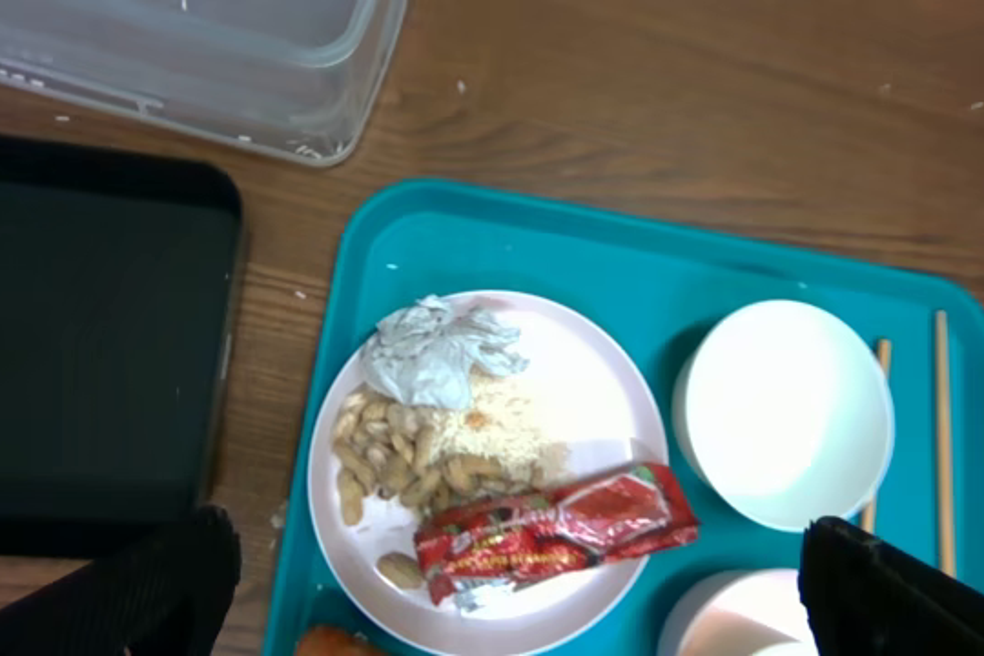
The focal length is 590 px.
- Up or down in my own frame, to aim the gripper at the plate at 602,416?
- Down
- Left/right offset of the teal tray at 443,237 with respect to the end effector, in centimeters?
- Left: 4.4 cm
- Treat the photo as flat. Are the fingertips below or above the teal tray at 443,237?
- Below
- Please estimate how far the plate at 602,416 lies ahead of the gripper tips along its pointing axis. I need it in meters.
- 0.208 m
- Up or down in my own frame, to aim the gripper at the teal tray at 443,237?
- Down
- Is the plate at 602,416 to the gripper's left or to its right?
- Right
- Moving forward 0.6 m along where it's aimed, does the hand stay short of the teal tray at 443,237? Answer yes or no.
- No
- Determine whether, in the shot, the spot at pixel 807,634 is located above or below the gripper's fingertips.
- Below
